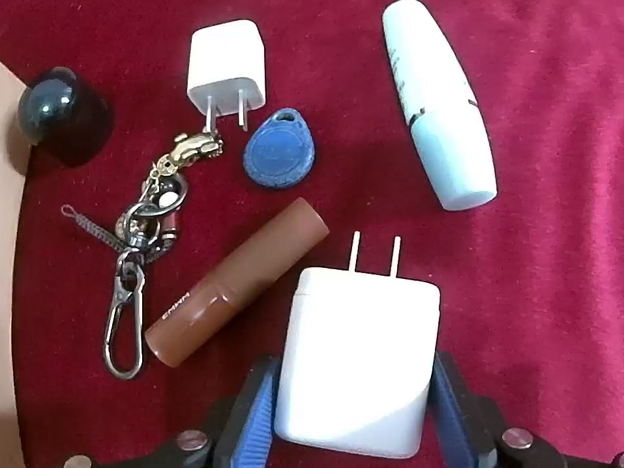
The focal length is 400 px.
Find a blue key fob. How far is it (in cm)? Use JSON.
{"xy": [281, 152], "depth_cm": 14.1}
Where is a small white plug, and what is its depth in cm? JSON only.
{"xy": [360, 335], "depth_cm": 10.2}
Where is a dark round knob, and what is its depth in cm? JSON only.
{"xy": [63, 117], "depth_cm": 12.5}
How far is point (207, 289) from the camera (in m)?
0.12
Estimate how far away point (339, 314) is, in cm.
10.4
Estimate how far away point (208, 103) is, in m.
0.14
